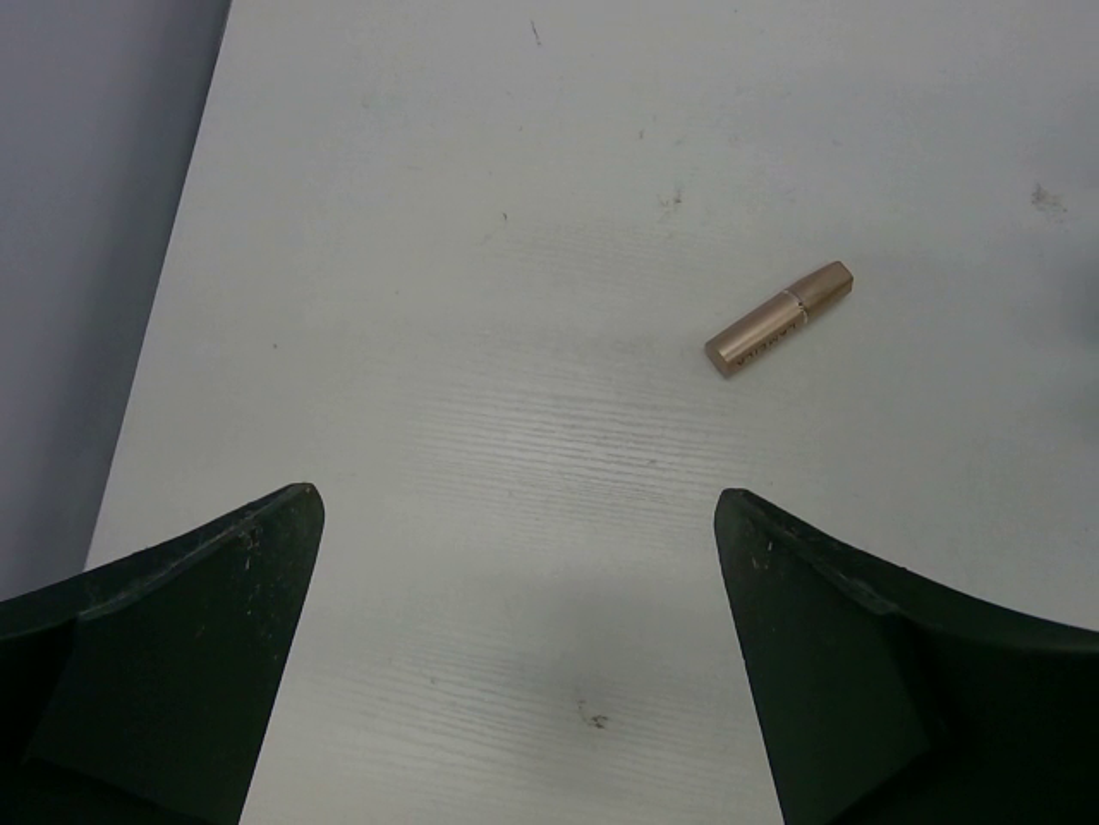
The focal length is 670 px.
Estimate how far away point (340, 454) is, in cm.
36.1
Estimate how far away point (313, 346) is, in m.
0.37
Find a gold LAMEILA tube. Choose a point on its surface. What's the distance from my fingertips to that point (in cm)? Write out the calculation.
Where the fingertips would meet: at (517, 500), depth ~ 14.9 cm
Gold LAMEILA tube: at (734, 348), depth ~ 33.4 cm
Ahead = object depth - fingertip depth = 33.4 - 14.9 = 18.5 cm
Right of the fingertips ~ 10.1 cm
Down from the fingertips ~ -5.4 cm
Total distance = sqrt(ahead**2 + right**2 + down**2) = sqrt(18.5**2 + 10.1**2 + (-5.4)**2) = 21.8 cm
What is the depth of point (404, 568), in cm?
34.8
